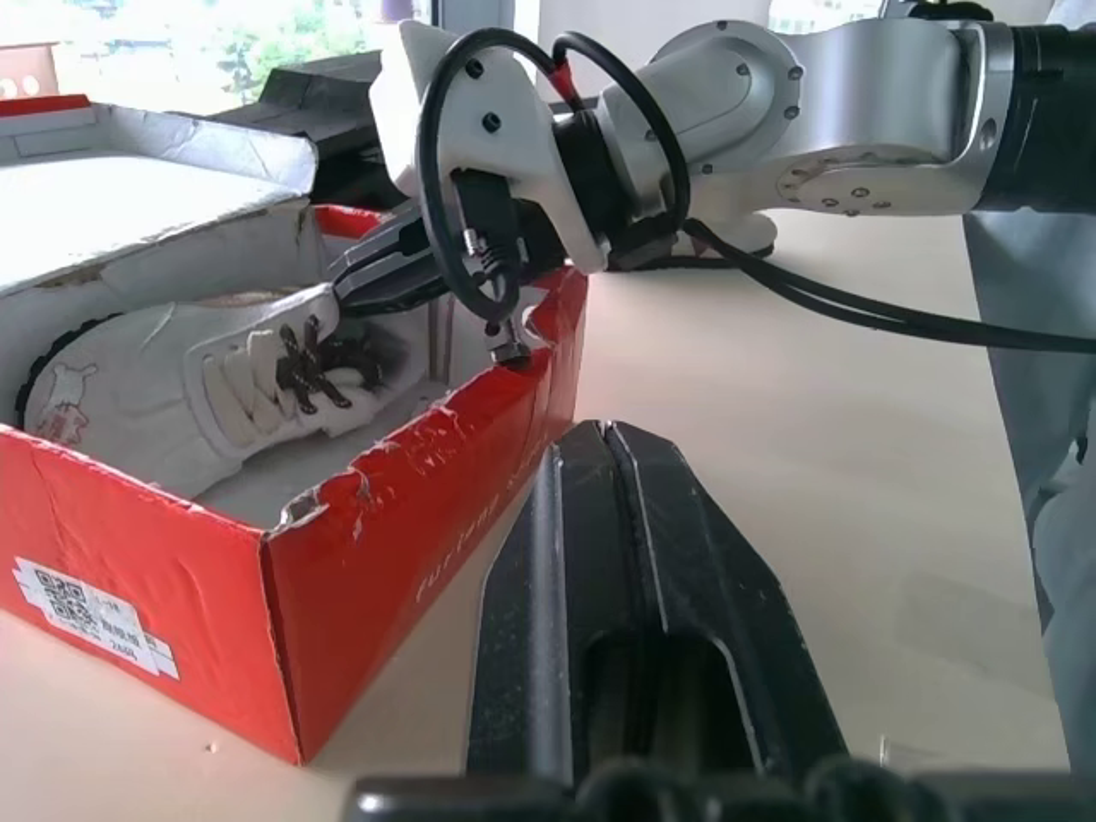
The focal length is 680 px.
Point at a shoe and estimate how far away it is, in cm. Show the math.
Location: (173, 393)
Edge pixels: (184, 303), (246, 457)
Apparent span = sqrt((246 - 184)^2 + (457 - 303)^2) = 166 px
Physical span ≈ 4.8 cm
Depth = focal length * physical span / apparent span = 680 * 4.8 / 166 = 19.7 cm
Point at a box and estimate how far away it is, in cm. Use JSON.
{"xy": [305, 531], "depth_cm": 11.2}
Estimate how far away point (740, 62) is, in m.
0.20
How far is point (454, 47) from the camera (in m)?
0.17
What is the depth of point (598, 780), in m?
0.06
